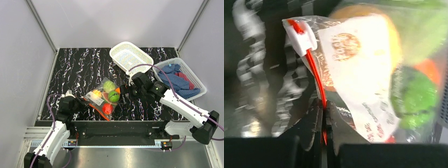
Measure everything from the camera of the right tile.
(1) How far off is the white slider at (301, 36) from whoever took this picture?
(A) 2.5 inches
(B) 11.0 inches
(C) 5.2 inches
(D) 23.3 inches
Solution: (C)
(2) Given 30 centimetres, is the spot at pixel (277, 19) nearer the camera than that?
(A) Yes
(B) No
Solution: (A)
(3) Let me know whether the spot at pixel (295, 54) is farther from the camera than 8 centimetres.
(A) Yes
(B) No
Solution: (A)
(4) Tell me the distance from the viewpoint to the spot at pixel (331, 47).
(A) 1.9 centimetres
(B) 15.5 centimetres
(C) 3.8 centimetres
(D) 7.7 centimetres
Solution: (B)
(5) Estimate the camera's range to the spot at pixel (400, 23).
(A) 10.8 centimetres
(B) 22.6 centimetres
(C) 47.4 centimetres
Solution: (B)
